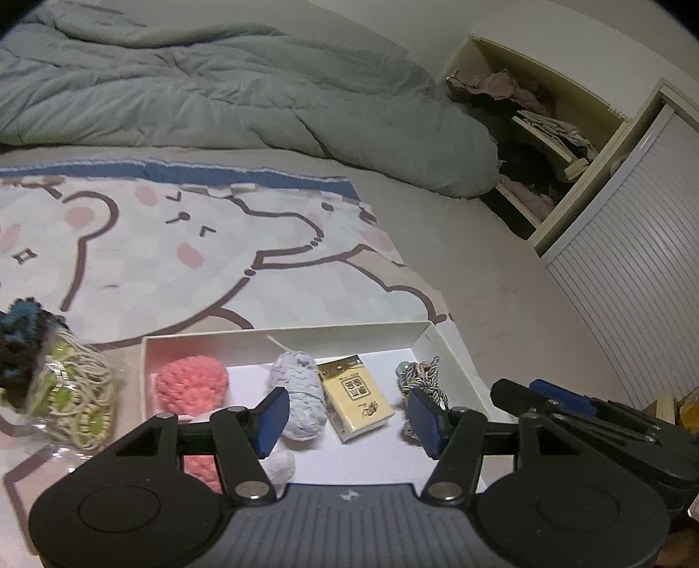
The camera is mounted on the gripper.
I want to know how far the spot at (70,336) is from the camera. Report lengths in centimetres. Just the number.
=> 18.2
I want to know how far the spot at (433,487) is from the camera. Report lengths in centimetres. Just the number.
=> 6.2
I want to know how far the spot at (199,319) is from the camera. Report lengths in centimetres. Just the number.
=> 31.3
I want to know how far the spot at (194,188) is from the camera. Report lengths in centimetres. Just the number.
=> 42.8
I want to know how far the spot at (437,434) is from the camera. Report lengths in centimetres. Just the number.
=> 10.2
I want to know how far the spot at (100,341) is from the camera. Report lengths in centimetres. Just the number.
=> 23.9
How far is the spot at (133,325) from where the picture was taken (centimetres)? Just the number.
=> 26.8
